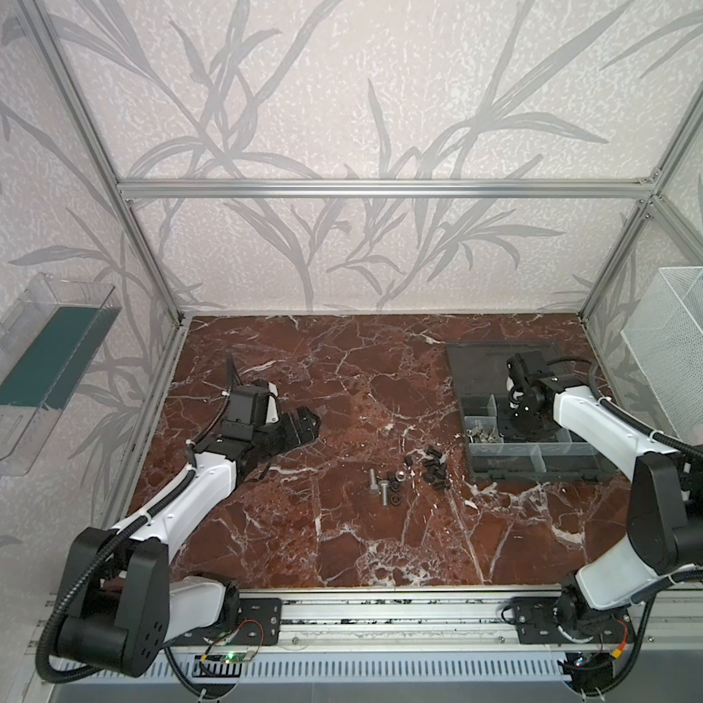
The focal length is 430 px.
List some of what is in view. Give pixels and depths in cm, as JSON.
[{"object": "black socket screw", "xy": [435, 468], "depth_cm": 93.2}, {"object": "pile of screws and nuts", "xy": [389, 493], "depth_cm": 89.4}, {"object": "aluminium base rail", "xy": [357, 614], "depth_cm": 77.4}, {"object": "silver wing nut in box", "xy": [478, 434], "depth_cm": 96.4}]
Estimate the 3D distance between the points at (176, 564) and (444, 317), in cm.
87.9
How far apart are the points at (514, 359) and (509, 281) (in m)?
0.489
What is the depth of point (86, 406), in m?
0.900
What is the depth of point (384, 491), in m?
0.892
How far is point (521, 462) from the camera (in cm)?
94.5
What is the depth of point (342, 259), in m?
1.140
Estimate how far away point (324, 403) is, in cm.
104.8
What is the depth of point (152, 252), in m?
1.093
